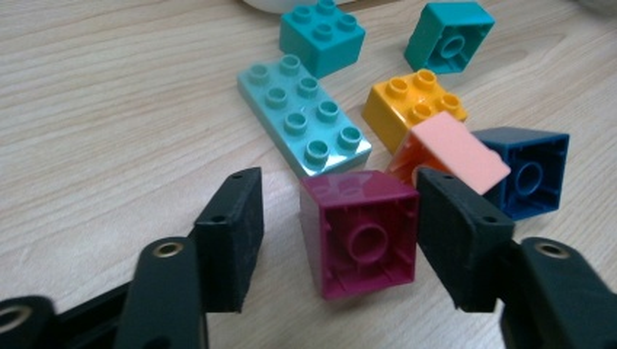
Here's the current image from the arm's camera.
<question>To bring the camera into contact with one of the pale teal long brick at (x=304, y=118) or the magenta brick at (x=360, y=234), which needs more travel?
[A] the magenta brick
[B] the pale teal long brick</question>
<answer>B</answer>
<question>Suppose you list the objects from nearest to farthest relative to the camera. Is the magenta brick at (x=360, y=234) listed later than the pale teal long brick at (x=304, y=118)?
[A] no
[B] yes</question>
<answer>A</answer>
